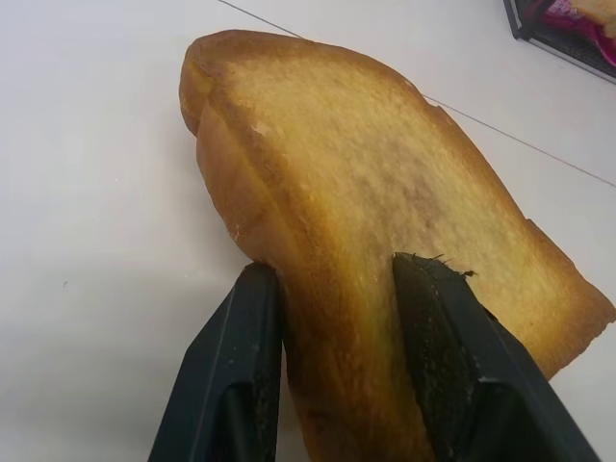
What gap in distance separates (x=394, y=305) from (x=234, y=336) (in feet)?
0.13

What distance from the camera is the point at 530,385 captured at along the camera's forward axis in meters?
0.06

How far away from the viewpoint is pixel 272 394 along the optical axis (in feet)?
0.24

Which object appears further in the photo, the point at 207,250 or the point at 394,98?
the point at 394,98

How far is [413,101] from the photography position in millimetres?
141

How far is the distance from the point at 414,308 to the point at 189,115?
84mm

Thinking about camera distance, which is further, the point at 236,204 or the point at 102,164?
the point at 102,164

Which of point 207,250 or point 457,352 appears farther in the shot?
point 207,250

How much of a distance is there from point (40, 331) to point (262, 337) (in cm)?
6.7

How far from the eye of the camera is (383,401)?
80 mm

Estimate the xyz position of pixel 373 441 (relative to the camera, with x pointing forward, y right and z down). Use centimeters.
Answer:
(7.8, 1.3, 4.3)

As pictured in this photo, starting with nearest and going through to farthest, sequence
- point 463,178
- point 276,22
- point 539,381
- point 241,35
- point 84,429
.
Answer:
point 539,381
point 84,429
point 241,35
point 463,178
point 276,22

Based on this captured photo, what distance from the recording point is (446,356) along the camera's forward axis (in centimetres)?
6.8

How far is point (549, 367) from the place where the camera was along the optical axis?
0.391 feet

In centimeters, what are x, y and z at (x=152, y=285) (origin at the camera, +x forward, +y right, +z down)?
(11.0, -4.5, 1.5)

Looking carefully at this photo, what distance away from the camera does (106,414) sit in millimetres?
92

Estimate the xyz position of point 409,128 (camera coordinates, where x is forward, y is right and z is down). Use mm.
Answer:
(133, 35, -36)

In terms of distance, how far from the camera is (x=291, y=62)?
117mm

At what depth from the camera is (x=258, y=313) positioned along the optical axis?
7.1cm

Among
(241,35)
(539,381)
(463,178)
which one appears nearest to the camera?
(539,381)

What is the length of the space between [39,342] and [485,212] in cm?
13.9

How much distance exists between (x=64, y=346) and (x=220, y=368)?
0.06m

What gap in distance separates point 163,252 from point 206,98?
4.7 cm
